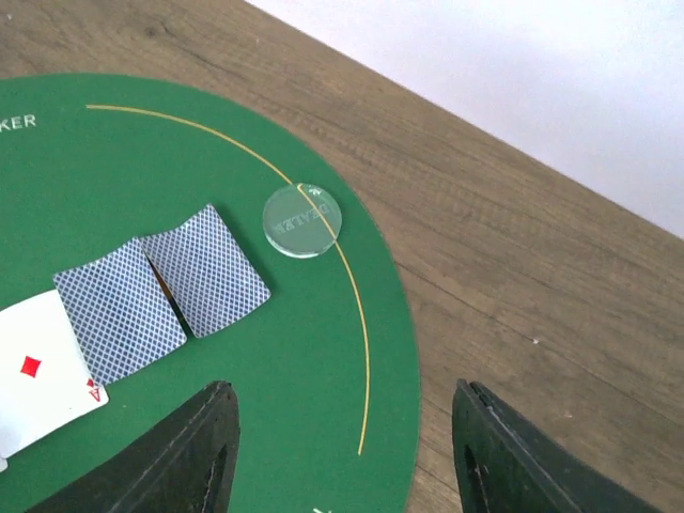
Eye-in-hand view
Along the viewing direction, how far away is the spot at [104, 143] in millimetres?
=> 329
Measure how far the spot at [308, 139] and the spot at [279, 473] are from each other. I need it in millimetres.
=> 259
Range to the spot at [308, 139] in millimetres?
=> 362
Which one is deeper in the image, the spot at [429, 374] or the spot at [304, 61]?
=> spot at [304, 61]
Depth reading at the spot at [201, 53] in millimetres?
=> 384
If I'm looking through this camera, how far away is the spot at [279, 473] in millimetres?
=> 255
In this photo, does the spot at [248, 319] lie less than 410 millimeters from the point the shot was taken from? (Y/N)
=> Y.
